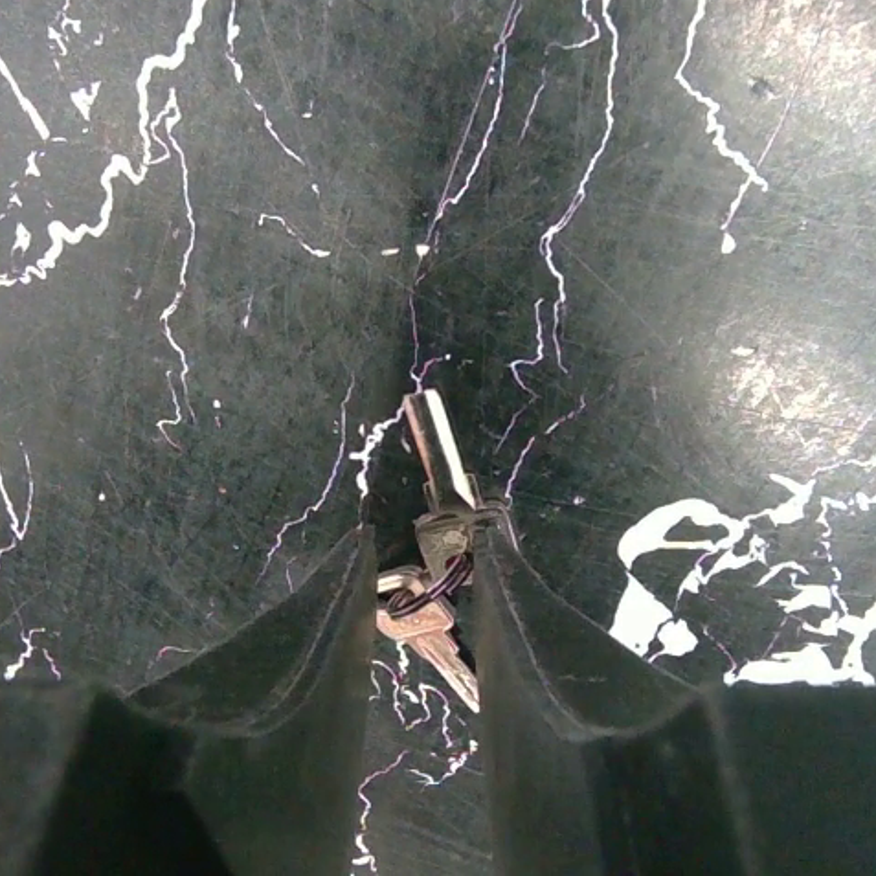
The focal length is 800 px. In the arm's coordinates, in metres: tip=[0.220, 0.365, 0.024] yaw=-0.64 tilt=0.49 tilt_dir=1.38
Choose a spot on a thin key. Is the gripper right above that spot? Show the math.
Thin key: at (417, 628)
Where the gripper would land: (426, 535)
Gap right in the picture: about -0.002 m
Gap up in the picture: about -0.023 m
Picture right, in the arm's axes = (cos(yaw), sin(yaw)) = (cos(-0.64), sin(-0.64)) = (0.802, -0.597)
Picture up, in the arm's axes = (-sin(yaw), cos(yaw)) = (0.597, 0.802)
Move = gap right * picture right + gap up * picture up = -0.002 * (0.802, -0.597) + (-0.023) * (0.597, 0.802) = (-0.015, -0.017) m
Goal = tip + move = (0.220, 0.365) + (-0.015, -0.017) = (0.205, 0.348) m
Length of the move = sqrt((-0.015)^2 + (-0.017)^2) = 0.023 m
Lined up (within 0.02 m)? 0.023 >= 0.02, so no
